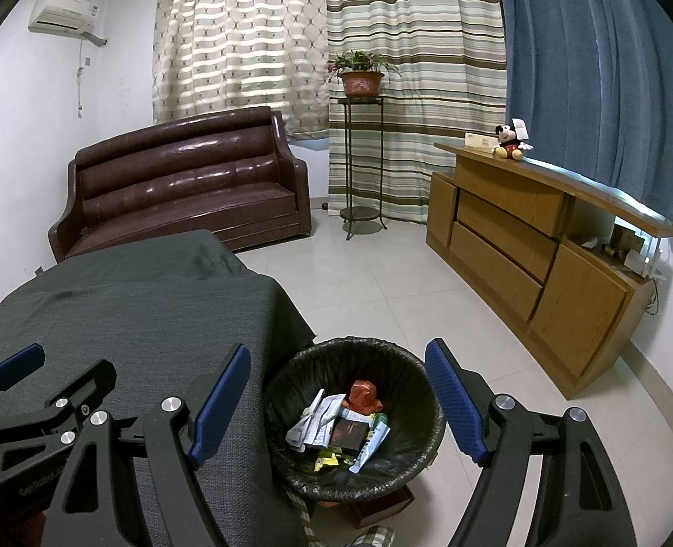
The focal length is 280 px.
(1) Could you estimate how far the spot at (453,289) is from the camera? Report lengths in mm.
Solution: 1345 millimeters
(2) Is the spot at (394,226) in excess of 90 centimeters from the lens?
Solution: yes
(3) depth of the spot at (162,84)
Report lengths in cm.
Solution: 159.6 centimeters
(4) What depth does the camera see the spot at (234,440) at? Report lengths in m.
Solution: 0.172 meters
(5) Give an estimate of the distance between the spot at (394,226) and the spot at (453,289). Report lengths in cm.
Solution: 85.5 centimeters
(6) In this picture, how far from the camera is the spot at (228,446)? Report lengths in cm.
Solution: 16.6 centimeters
